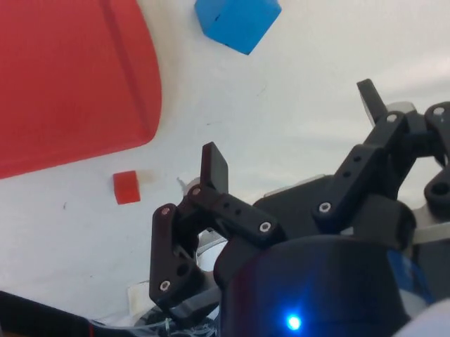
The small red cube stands 3cm high.
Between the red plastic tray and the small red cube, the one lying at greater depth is the small red cube.
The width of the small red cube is 3cm.
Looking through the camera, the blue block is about 36cm away.
